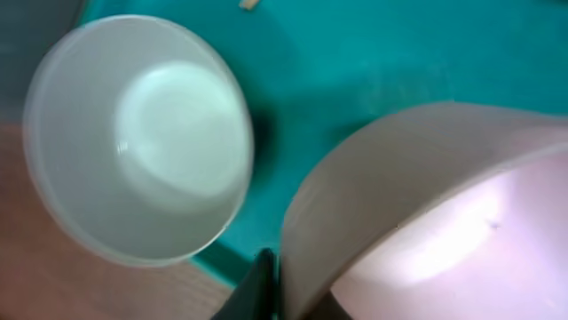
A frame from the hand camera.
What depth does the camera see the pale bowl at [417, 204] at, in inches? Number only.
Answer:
2.0
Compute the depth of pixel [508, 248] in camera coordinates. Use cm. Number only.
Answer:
9.0
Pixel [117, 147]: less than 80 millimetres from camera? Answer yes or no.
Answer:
No.
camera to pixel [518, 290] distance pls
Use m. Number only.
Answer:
0.089
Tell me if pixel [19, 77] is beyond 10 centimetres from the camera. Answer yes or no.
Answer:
Yes.
